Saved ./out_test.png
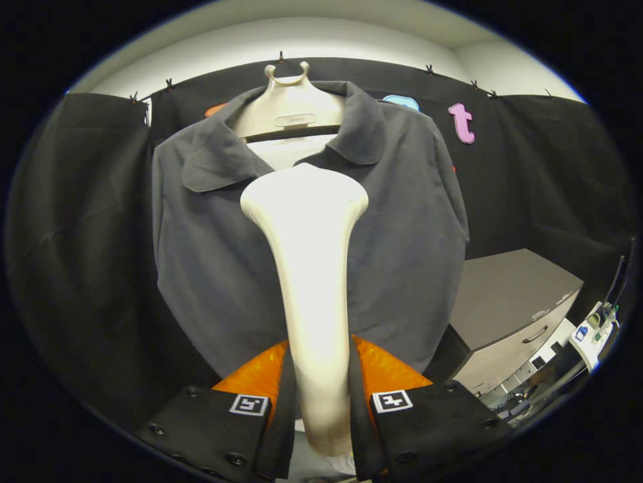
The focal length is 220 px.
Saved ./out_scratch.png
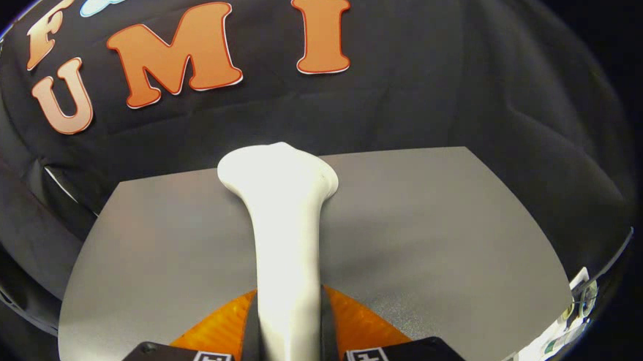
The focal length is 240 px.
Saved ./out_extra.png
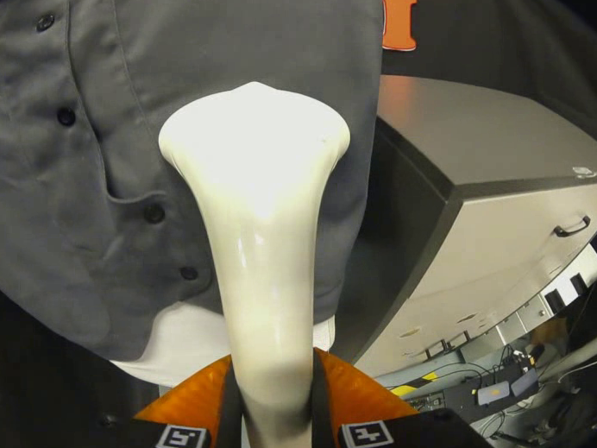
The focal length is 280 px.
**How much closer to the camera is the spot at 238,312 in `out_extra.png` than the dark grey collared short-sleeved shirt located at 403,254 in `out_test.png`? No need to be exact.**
20 cm.

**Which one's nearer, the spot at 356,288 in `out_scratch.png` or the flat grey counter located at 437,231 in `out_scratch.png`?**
The spot at 356,288 in `out_scratch.png`.

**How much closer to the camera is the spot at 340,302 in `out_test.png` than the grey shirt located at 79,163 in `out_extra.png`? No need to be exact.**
5 cm.

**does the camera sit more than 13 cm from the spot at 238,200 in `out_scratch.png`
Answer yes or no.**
Yes.

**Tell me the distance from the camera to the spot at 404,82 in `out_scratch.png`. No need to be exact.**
Around 79 cm.

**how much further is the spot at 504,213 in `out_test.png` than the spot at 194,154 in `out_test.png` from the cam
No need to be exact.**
Around 85 cm.

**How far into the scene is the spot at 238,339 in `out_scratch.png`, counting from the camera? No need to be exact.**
Around 8 cm.

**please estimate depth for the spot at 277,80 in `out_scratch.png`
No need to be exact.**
Around 65 cm.

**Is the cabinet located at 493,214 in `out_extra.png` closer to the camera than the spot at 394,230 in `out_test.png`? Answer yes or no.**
Yes.

